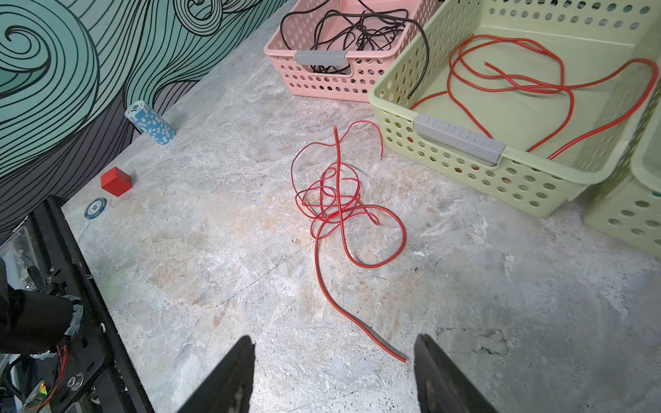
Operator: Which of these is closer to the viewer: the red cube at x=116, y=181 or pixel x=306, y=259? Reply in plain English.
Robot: Pixel x=306, y=259 is in front.
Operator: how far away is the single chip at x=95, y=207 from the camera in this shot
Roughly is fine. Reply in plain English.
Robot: Roughly 447mm.
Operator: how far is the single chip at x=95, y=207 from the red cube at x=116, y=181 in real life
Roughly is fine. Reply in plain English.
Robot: Close to 69mm.
